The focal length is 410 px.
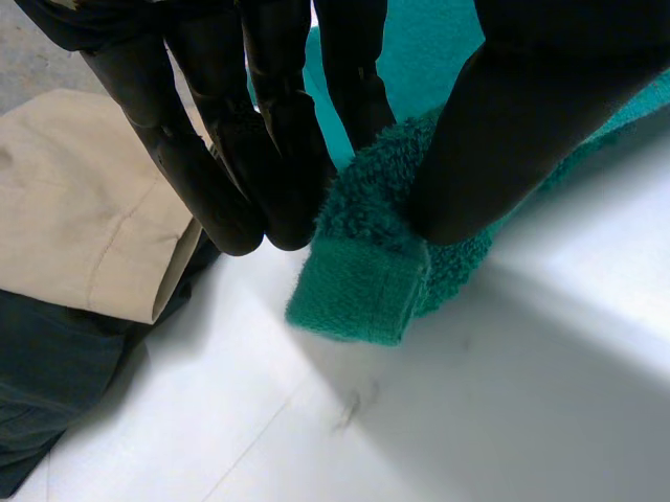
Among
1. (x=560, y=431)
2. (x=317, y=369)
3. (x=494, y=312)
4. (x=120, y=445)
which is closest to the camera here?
(x=560, y=431)

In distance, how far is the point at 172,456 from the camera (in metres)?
0.215

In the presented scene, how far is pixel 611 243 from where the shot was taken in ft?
0.479

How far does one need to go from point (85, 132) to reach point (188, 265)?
10.7cm

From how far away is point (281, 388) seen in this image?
0.199m

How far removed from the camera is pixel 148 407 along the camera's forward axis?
246 millimetres

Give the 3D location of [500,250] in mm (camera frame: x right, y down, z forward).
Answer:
(67, -2, 167)

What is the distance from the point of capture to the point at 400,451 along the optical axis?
149 millimetres

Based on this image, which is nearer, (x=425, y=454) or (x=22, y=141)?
(x=425, y=454)

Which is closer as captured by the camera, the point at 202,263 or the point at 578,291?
the point at 578,291

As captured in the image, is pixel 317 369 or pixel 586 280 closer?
pixel 586 280

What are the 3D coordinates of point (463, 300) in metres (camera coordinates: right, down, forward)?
(0.050, 0.018, 0.162)

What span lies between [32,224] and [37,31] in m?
0.443

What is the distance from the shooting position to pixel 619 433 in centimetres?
11.9

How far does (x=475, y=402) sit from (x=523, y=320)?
34mm

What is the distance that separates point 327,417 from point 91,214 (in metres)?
0.167

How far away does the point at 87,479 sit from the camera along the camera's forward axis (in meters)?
0.237

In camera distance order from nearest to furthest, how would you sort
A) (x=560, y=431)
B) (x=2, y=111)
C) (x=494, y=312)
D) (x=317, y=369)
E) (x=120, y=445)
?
(x=560, y=431)
(x=494, y=312)
(x=317, y=369)
(x=120, y=445)
(x=2, y=111)

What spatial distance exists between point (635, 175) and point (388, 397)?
0.416 ft

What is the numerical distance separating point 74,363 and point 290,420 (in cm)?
13.6

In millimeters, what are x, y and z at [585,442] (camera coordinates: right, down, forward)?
(75, 57, 122)

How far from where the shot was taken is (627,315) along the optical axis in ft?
0.436

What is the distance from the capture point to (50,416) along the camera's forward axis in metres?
0.242
